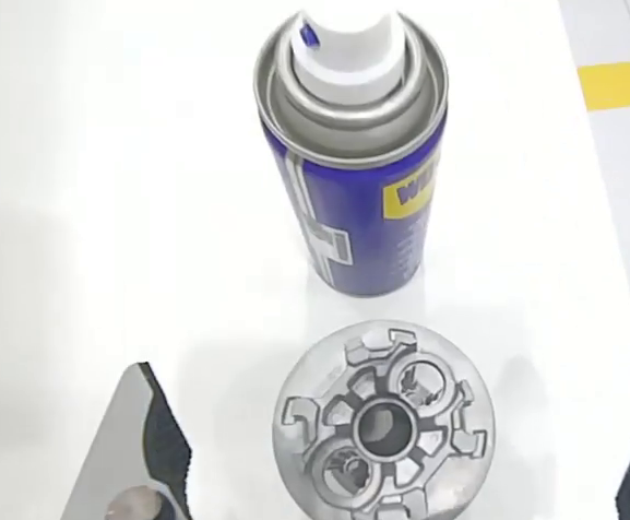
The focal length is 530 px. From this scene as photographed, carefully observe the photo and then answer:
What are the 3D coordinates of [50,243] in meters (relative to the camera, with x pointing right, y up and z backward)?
(-0.099, 0.004, -0.227)

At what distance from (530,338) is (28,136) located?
0.706 ft

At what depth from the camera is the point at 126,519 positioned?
82 mm

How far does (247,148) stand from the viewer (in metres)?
0.230

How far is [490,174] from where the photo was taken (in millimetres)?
210

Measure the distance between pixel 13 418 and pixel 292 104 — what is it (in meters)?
0.160

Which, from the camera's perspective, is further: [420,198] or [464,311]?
[464,311]

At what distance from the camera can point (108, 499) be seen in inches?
3.50

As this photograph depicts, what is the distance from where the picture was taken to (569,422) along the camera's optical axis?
174mm

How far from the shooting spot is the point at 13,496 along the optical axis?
0.646ft

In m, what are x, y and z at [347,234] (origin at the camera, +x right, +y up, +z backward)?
(0.008, 0.005, -0.149)

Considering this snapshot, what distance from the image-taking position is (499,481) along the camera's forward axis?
0.172m

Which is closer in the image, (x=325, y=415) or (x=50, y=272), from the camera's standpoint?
(x=325, y=415)

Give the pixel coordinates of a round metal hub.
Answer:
(382, 433)

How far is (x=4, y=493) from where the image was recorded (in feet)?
0.649

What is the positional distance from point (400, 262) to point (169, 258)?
9.3 cm

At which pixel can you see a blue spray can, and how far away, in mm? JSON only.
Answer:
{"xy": [351, 161], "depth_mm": 118}

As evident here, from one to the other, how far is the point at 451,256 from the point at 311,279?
0.054m

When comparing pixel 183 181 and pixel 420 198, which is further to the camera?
pixel 183 181
